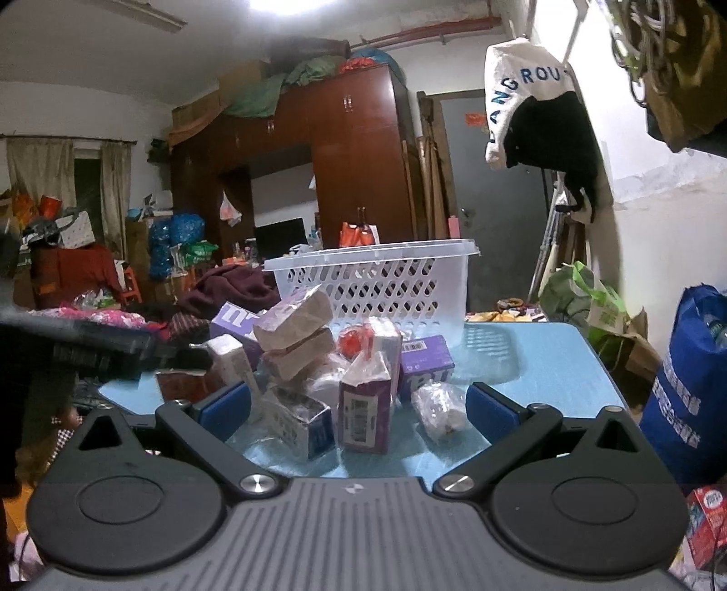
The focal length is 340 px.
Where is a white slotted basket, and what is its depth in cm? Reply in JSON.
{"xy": [386, 282], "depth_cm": 40.9}
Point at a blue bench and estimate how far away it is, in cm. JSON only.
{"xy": [545, 355], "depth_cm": 35.2}
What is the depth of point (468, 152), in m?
2.57
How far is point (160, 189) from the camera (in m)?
3.56
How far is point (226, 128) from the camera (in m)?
2.99
